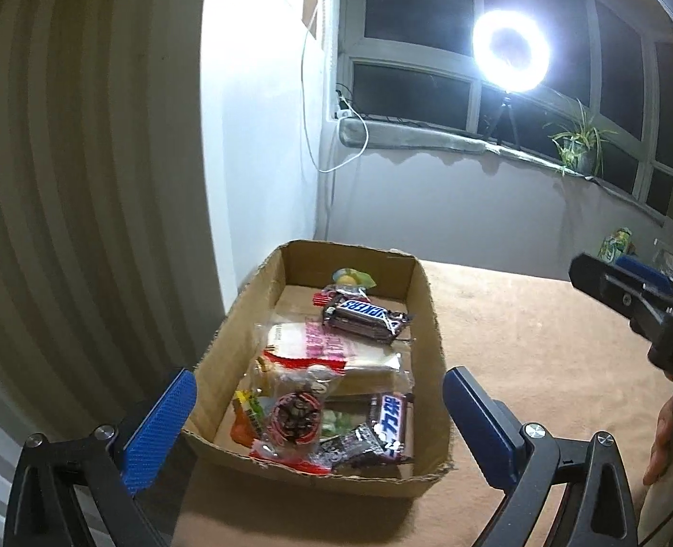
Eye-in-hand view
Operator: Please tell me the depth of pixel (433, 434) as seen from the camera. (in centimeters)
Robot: 17.1 cm or so.
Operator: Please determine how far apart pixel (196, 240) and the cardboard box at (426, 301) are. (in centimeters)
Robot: Best guess: 21.2 cm.
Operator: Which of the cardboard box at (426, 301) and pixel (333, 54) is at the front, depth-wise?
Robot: The cardboard box at (426, 301) is in front.
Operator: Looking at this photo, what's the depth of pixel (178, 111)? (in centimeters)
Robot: Looks like 13.8 cm.
